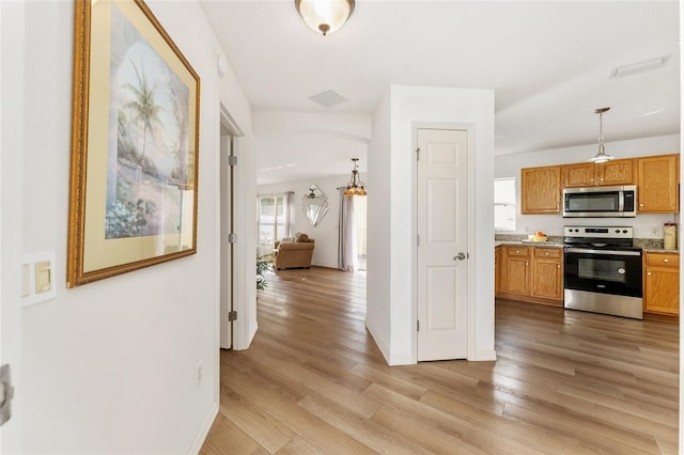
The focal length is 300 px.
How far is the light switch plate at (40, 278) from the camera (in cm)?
68.5
